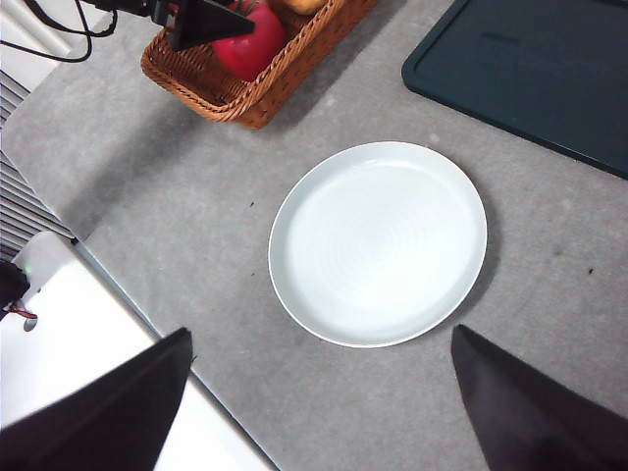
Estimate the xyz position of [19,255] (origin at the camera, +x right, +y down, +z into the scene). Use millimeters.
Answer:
(-371, 26, 545)

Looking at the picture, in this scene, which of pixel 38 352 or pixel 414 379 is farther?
pixel 38 352

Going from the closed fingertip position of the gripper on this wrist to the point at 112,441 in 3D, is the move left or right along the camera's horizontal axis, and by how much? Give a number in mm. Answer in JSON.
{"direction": "left", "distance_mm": 41}

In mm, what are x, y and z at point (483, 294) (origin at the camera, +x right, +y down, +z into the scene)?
(123, 46, 337)

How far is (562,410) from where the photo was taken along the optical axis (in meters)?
0.078

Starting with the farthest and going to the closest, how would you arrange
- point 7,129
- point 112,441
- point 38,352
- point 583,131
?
1. point 7,129
2. point 38,352
3. point 583,131
4. point 112,441

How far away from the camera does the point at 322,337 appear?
0.350 metres

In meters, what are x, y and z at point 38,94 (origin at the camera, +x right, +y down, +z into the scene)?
(-0.445, -0.220, 0.697)

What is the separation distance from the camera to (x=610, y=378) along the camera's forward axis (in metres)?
0.288

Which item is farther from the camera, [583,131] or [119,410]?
[583,131]

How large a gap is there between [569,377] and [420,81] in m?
0.286

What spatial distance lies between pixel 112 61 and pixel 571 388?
0.697 meters

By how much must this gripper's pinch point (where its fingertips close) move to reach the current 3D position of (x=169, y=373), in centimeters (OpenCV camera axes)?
(-3.7, 0.4, -1.7)

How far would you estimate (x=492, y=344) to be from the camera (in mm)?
108

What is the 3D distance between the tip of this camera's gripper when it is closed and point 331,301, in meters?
0.253

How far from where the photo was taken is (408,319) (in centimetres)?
34.4

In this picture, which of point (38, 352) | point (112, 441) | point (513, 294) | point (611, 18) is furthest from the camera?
point (38, 352)

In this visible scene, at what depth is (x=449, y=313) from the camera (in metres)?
0.322

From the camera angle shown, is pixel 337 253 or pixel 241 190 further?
pixel 241 190

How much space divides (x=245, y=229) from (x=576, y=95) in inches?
12.48

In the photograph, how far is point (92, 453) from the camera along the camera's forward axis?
78 millimetres

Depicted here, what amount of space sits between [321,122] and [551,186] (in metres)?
0.229

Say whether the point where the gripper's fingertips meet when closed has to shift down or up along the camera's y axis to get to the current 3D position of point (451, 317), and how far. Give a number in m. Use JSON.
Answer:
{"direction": "down", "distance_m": 0.034}

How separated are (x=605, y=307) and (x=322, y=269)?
213mm

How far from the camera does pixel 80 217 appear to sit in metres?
0.539

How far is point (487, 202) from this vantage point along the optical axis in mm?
364

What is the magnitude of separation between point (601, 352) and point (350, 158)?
249 mm
